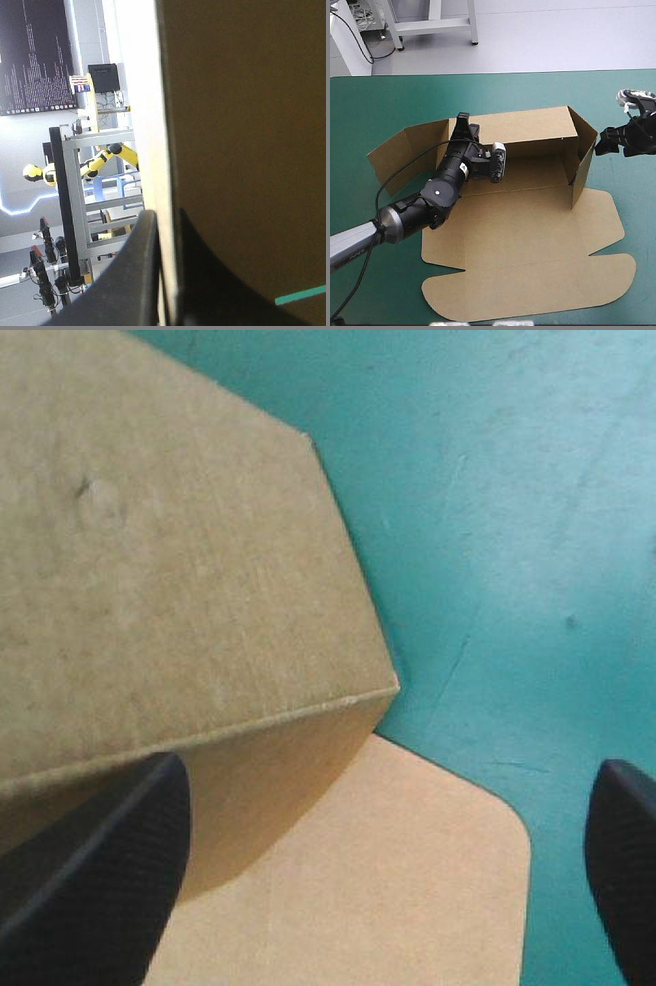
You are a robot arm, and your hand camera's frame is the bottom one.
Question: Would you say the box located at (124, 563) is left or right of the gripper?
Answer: Left, as far as I can tell.

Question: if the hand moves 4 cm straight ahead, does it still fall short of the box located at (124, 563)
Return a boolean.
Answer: false

